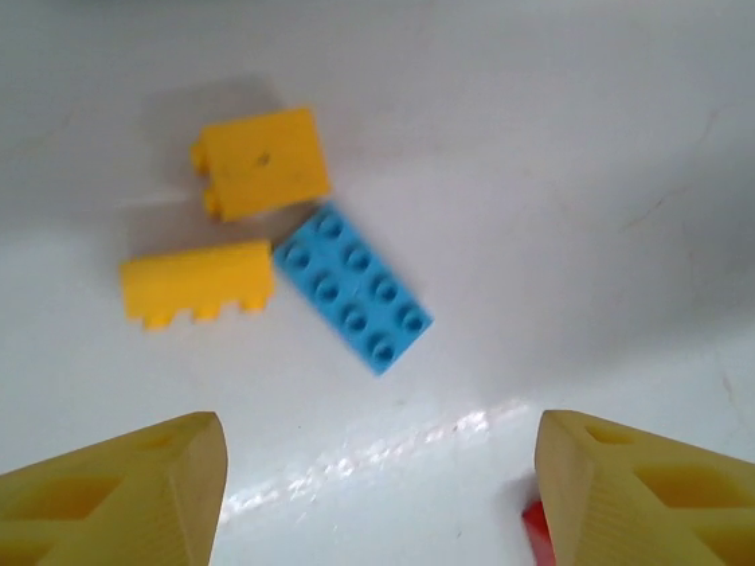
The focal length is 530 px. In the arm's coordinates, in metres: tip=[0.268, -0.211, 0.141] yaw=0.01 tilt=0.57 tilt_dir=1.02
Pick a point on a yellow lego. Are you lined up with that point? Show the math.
Yellow lego: pixel (265, 163)
Going straight down, the gripper lands at: (280, 339)
Error right in the image ≈ -0.008 m
Error up in the image ≈ 0.065 m
Image right, in the arm's axes = (cos(yaw), sin(yaw)) = (cos(0.01), sin(0.01)) = (1.000, 0.010)
Image up, in the arm's axes = (-sin(yaw), cos(yaw)) = (-0.010, 1.000)
Move = error right × image right + error up × image up = -0.008 × (1.000, 0.010) + 0.065 × (-0.010, 1.000) = (-0.009, 0.065) m
Target = tip + move = (0.268, -0.211) + (-0.009, 0.065) = (0.259, -0.146) m
Distance to move = √((-0.009)² + 0.065²) = 0.066 m
Lined up (within 0.02 m)? 0.066 ≥ 0.02, so no
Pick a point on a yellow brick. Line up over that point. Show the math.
Yellow brick: pixel (196, 280)
Going straight down, the gripper lands at: (280, 339)
Error right in the image ≈ -0.031 m
Error up in the image ≈ 0.026 m
Image right, in the arm's axes = (cos(yaw), sin(yaw)) = (cos(0.01), sin(0.01)) = (1.000, 0.010)
Image up, in the arm's axes = (-sin(yaw), cos(yaw)) = (-0.010, 1.000)
Move = error right × image right + error up × image up = -0.031 × (1.000, 0.010) + 0.026 × (-0.010, 1.000) = (-0.031, 0.026) m
Target = tip + move = (0.268, -0.211) + (-0.031, 0.026) = (0.237, -0.185) m
Distance to move = √((-0.031)² + 0.026²) = 0.040 m
Already lined up (within 0.02 m)? 0.040 ≥ 0.02, so no
